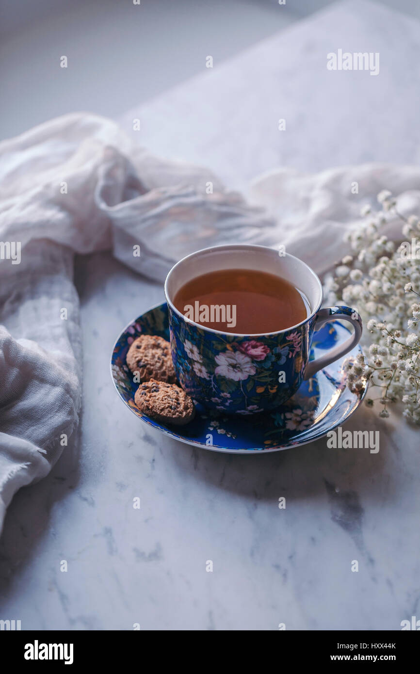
the white rim of cup overall length ... 9.0 cm
width (the floral teacup at <250, 355>) ... 9.4 cm
the cup handle width estimate ... 2.6 cm
the cookie on saucer at <164, 402> overall length ... 3.5 cm
